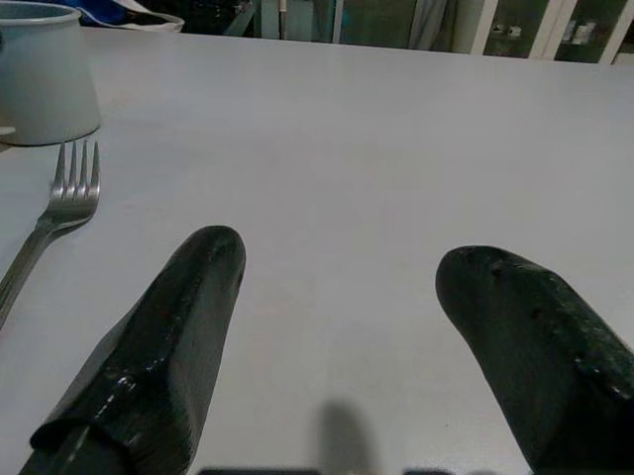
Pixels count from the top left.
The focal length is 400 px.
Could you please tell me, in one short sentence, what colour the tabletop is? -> The tabletop is white.
Estimate depth: the fork @ [58, 203]. In inches, please. Roughly is fine. Tell me briefly. -> Roughly 8 inches from the viewpoint.
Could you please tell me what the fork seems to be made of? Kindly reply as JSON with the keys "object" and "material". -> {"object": "fork", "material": "metal"}
Can you tell how far the spot at pixel [348, 341] is from the camera, in inches? Roughly is fine. Tell me briefly. -> 6 inches.
Where along the depth axis is the spot at pixel [367, 400], counting from the camera, in inches? Roughly is fine. Tell me briefly. -> It's 5 inches away.
Say whether the spot at pixel [291, 369] is located less than 2.3 inches from the camera that shot this. -> no
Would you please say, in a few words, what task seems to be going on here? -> Possibly handling tableware
